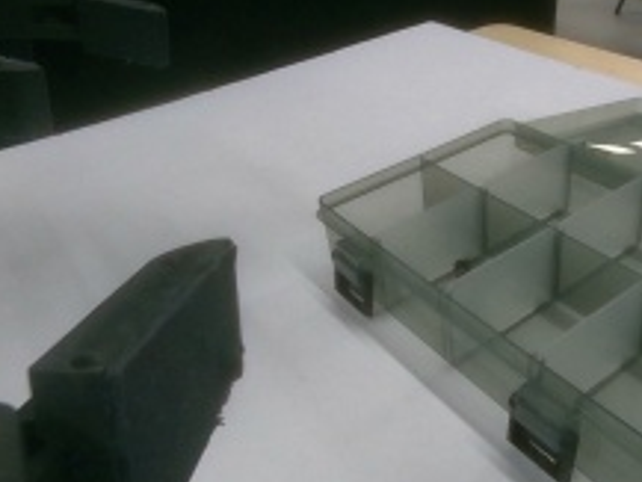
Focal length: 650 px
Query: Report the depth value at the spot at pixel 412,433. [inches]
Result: 9.6 inches
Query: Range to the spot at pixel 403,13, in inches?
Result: 47.7 inches
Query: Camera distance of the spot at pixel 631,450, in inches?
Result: 7.1 inches
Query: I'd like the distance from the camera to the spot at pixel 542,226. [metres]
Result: 0.273 metres
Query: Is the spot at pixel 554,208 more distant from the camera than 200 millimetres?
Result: yes
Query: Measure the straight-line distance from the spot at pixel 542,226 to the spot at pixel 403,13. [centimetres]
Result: 103.3 centimetres
